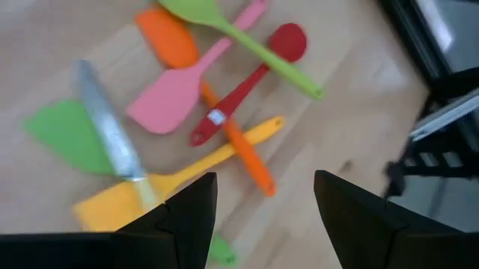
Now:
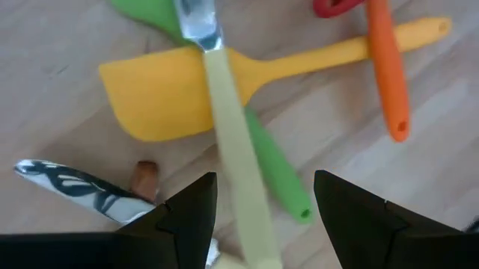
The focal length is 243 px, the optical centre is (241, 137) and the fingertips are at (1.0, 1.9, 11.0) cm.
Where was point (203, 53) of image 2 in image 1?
[134, 183]
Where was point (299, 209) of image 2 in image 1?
[224, 258]
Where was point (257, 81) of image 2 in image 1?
[170, 187]
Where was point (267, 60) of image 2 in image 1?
[175, 173]
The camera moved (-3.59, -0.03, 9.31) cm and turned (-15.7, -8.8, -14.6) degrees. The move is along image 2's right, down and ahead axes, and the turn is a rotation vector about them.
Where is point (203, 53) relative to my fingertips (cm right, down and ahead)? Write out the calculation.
In image 1: (134, 183)
Lens distortion: small
Corrected for the turn = (134, 183) rotated by (15.7, 8.8, 14.6) degrees = (177, 93)
Parallax in y = 93 - 53 = 40 px
Pixels from centre = 93 - 137 = -44 px
Depth = (focal length * move down - pixels from centre * move ahead) / parallax = (243 * (-0.03) - (-44) * 9.31) / 40 = (-7.29 - (-409.64)) / 40 = 402.35 / 40 = 10.1 cm
Right of the camera = (x - centre x) * depth / focal length = (203 - 241) * 10.1 / 243 = -1.6 cm
Down from the camera = (y - centre y) * depth / focal length = (53 - 137) * 10.1 / 243 = -3.5 cm
From the fingertips = (right, down, depth) - fingertips = (-1.6, -3.5, 10.1) - (1.0, 1.9, 11.0) = (-2.6, -5.4, -0.9) cm
If I closed now, would that point be between the fingertips? no
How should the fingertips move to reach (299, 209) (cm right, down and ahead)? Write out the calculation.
In image 1: (224, 258)
Lens distortion: small
Corrected for the turn = (224, 258) rotated by (15.7, 8.8, 14.6) degrees = (242, 181)
Parallax in x = 242 - 299 = -57 px
Pixels from centre = 242 - 241 = 1 px
Depth = (focal length * move right - pixels from centre * move ahead) / parallax = (243 * (-3.59) - 1 * 9.31) / (-57) = (-872.37 - 9.31) / (-57) = -881.68 / (-57) = 15.5 cm
Right of the camera = (x - centre x) * depth / focal length = (299 - 241) * 15.5 / 243 = 3.7 cm
Down from the camera = (y - centre y) * depth / focal length = (209 - 137) * 15.5 / 243 = 4.6 cm
From the fingertips = (right, down, depth) - fingertips = (3.7, 4.6, 15.5) - (1.0, 1.9, 11.0) = (2.7, 2.7, 4.5) cm
If I closed now, would that point be between the fingertips? no
